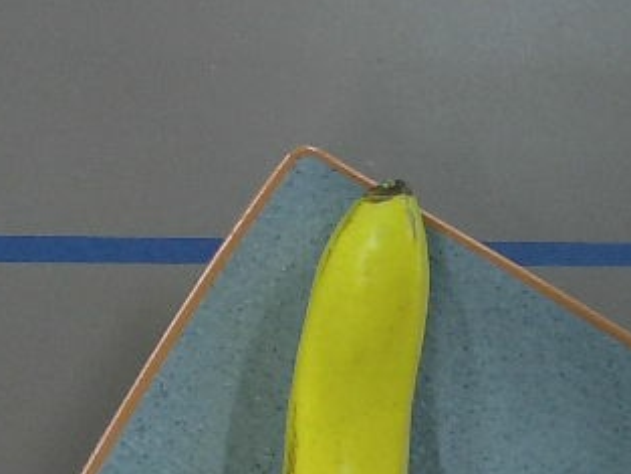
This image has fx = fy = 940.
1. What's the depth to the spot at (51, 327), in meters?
0.334 meters
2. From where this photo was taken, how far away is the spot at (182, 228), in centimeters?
35.6 centimeters
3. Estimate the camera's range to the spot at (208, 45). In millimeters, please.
377 millimeters
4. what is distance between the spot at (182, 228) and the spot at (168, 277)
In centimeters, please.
2.0 centimeters
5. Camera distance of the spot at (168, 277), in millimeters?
350 millimeters
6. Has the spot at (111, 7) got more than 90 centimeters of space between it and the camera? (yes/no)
No
